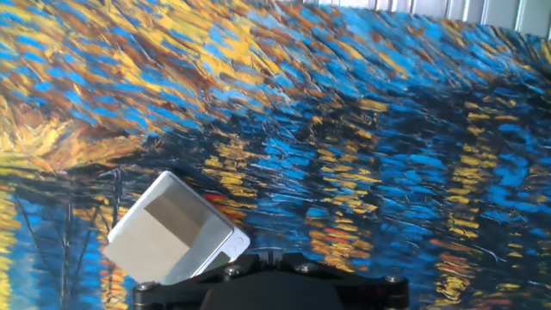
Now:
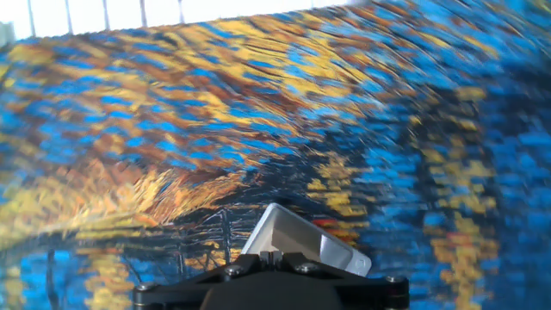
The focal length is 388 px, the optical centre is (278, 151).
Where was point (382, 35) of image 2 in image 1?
[303, 35]
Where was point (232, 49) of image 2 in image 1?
[156, 16]
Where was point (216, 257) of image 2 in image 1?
[104, 213]
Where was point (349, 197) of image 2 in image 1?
[243, 179]
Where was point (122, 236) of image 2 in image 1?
[16, 176]
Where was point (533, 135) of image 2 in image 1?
[423, 155]
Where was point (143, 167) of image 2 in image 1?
[46, 113]
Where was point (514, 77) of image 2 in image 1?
[417, 100]
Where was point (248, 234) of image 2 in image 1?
[138, 196]
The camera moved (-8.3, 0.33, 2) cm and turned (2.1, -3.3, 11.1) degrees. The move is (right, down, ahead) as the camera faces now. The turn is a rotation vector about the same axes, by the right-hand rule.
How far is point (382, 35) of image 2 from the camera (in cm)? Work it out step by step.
Match in image 1: (303, 35)
Lens distortion: small
Without the rotation = (303, 35) rotated by (-2.1, 3.3, -11.1) degrees = (304, 45)
Disparity in x = 304 - 382 = -78 px
Pixels from centre = 304 - 278 = 26 px
Depth = (focal length · move right - pixels from centre · move ahead) / disparity = (388 · (-8.3) - 26 · 2) / (-78) = (-3220.4 - 52) / (-78) = -3272.4 / (-78) = 42.0 cm
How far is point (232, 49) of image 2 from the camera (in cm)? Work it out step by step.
Match in image 1: (156, 16)
Lens distortion: small
Without the rotation = (156, 16) rotated by (-2.1, 3.3, -11.1) degrees = (160, 57)
Disparity in x = 160 - 232 = -72 px
Pixels from centre = 160 - 278 = -118 px
Depth = (focal length · move right - pixels from centre · move ahead) / disparity = (388 · (-8.3) - (-118) · 2) / (-72) = (-3220.4 - (-236)) / (-72) = -2984.4 / (-72) = 41.5 cm
